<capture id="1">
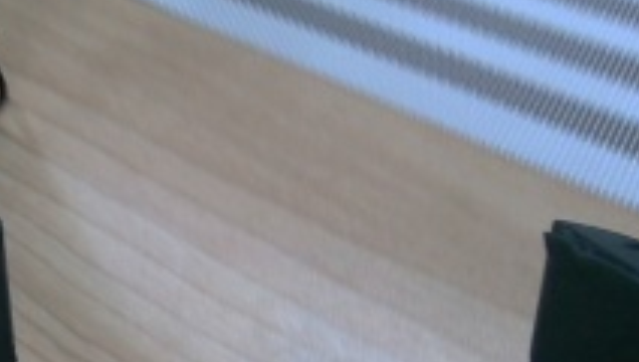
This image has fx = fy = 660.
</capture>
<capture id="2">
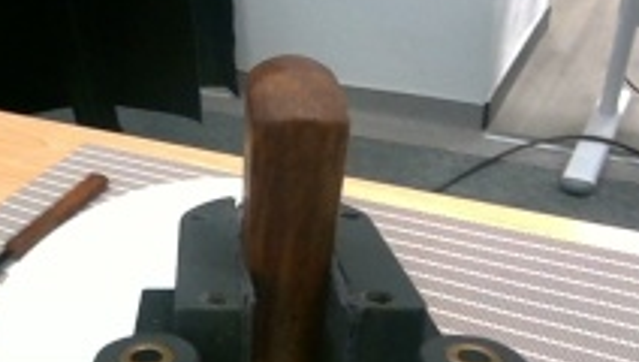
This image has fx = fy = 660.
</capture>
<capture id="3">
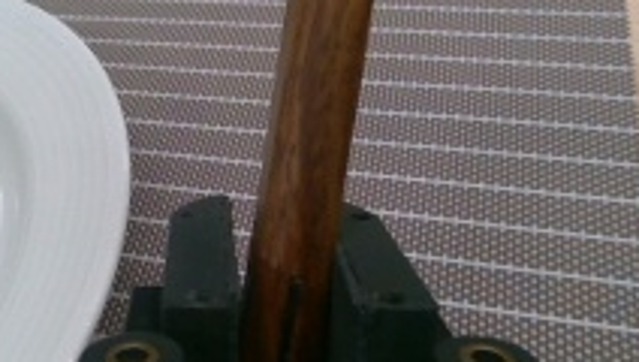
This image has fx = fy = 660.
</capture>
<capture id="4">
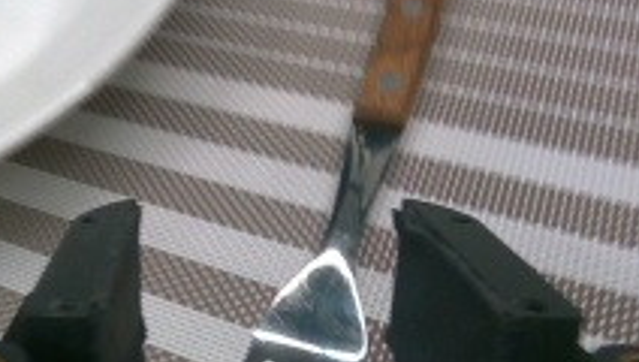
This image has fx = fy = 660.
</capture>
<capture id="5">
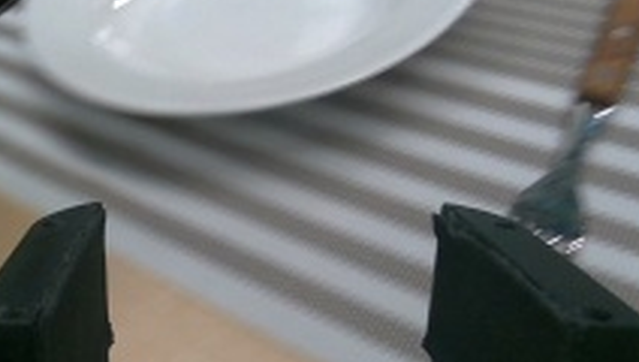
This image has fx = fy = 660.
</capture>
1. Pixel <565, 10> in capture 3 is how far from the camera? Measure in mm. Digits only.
236
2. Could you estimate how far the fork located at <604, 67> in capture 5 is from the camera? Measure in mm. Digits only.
272
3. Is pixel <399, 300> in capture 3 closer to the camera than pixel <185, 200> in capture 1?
yes
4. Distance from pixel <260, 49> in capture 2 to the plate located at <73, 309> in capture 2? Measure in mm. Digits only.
1783
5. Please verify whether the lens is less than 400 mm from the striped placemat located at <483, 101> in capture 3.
yes
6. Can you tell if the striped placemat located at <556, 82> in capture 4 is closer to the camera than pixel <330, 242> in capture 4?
no
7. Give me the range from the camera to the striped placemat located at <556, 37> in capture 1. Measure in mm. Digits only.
206
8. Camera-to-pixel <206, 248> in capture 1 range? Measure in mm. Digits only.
165
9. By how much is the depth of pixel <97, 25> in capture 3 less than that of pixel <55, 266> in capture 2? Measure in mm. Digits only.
110
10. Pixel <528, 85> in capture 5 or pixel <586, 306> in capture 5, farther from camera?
pixel <528, 85> in capture 5
